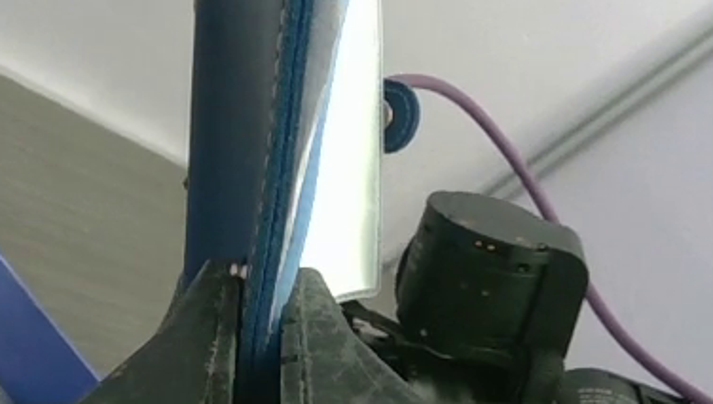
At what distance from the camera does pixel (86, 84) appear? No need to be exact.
approx. 73 cm

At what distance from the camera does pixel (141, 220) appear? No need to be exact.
approx. 69 cm

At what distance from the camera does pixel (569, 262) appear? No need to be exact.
approx. 32 cm

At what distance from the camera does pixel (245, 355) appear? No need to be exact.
approx. 11 cm

